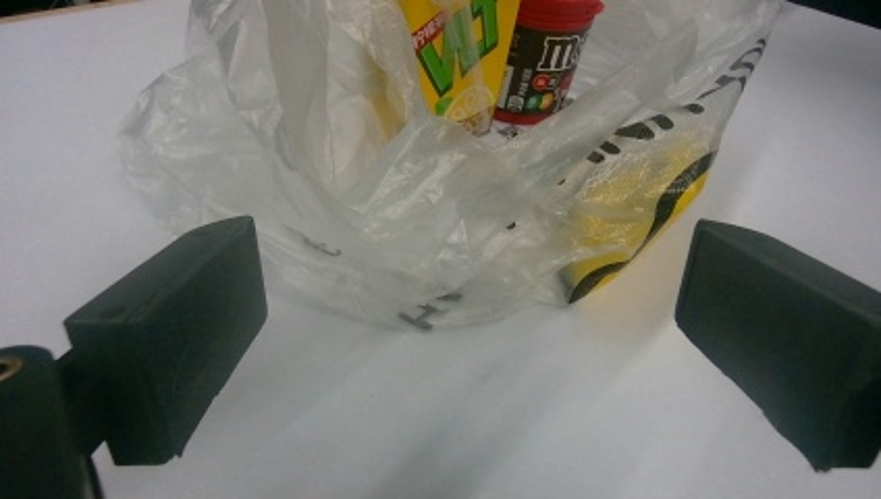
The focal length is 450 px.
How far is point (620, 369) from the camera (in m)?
0.17
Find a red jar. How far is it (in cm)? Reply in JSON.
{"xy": [555, 21], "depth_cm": 23.2}
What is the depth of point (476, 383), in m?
0.16
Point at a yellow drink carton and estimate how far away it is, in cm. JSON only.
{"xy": [460, 28], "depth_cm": 20.5}
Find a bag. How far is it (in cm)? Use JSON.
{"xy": [441, 227], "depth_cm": 15.2}
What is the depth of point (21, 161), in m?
0.21
